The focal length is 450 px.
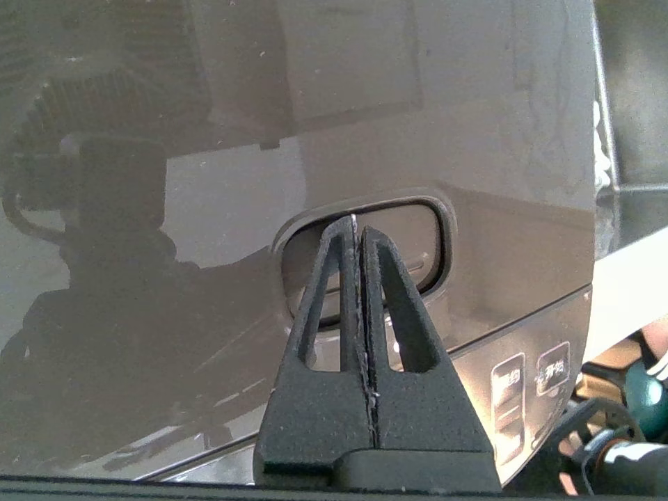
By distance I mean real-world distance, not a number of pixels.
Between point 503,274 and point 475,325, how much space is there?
0.02 metres

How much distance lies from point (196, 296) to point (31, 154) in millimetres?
57

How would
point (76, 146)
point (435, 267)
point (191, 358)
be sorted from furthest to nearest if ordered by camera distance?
point (435, 267)
point (191, 358)
point (76, 146)

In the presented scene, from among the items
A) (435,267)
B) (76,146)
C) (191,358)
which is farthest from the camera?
(435,267)

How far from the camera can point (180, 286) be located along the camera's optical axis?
0.427ft

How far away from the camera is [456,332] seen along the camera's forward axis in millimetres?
174

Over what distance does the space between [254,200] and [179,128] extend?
0.03 meters

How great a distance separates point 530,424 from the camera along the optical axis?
208mm

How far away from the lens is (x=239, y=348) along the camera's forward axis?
138 millimetres

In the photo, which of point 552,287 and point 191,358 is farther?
point 552,287

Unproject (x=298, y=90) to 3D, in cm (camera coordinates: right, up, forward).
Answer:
(-1.1, 4.9, 13.7)

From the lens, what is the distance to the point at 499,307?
184 millimetres

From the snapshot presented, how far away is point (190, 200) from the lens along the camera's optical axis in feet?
0.41

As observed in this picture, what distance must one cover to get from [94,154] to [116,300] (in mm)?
42

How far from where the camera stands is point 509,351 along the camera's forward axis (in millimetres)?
188

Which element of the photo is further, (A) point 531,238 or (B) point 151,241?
(A) point 531,238

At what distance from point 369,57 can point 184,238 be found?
0.275ft

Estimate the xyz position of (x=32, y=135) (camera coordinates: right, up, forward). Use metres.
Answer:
(-0.075, 0.029, 0.108)

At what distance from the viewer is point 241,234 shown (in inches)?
5.27

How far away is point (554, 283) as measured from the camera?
0.20 m

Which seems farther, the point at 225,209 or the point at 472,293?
the point at 472,293

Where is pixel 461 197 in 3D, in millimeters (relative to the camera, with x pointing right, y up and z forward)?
(46, 19, 168)
